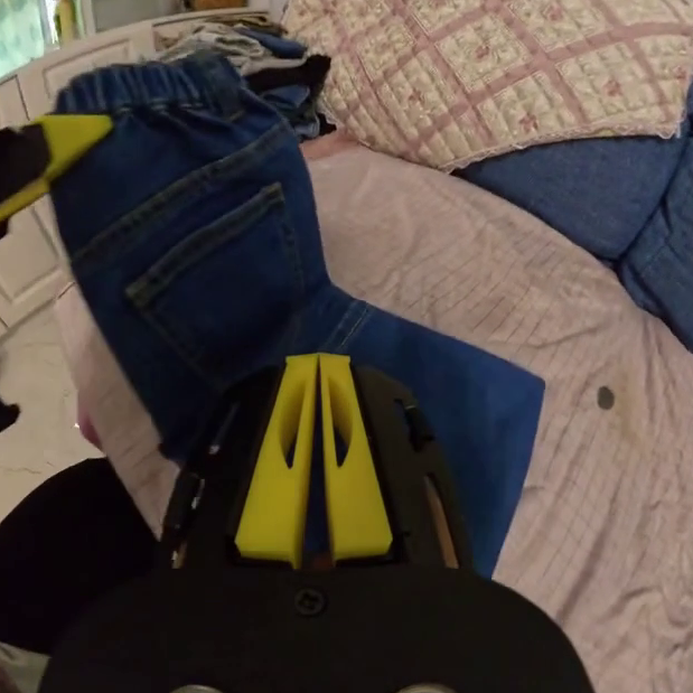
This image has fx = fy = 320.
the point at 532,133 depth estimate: 0.51 m
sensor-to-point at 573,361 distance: 0.41 m
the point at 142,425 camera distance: 0.33 m
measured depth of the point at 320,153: 0.79 m
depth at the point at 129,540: 0.26 m
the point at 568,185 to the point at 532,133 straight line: 0.13 m
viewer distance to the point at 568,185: 0.53 m
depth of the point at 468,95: 0.56 m
